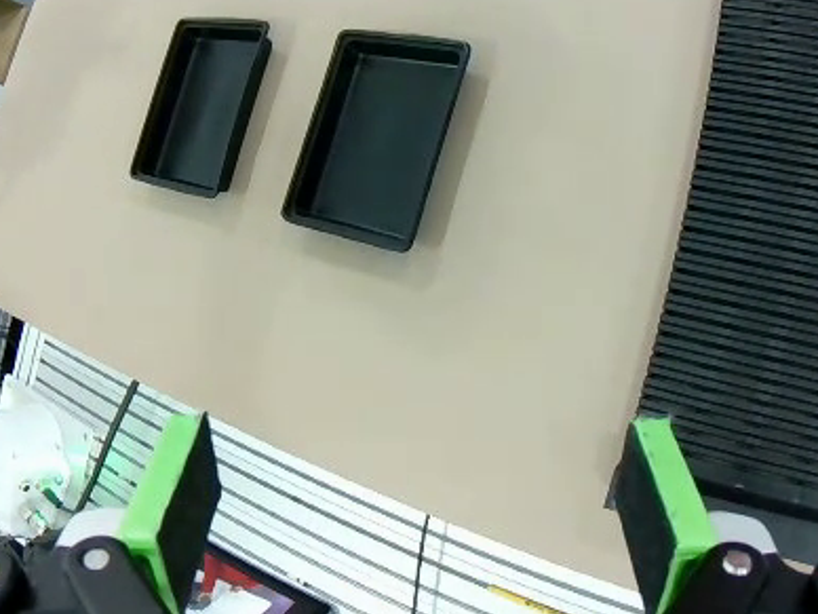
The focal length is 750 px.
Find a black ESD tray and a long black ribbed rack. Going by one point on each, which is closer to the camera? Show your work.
Black ESD tray: at (207, 87), depth ≈ 80.4 cm
Long black ribbed rack: at (797, 241), depth ≈ 49.3 cm
Comparison: 49.3 < 80.4
Answer: long black ribbed rack
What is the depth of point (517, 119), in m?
0.64
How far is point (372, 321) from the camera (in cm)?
65.9
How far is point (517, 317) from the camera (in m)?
0.60
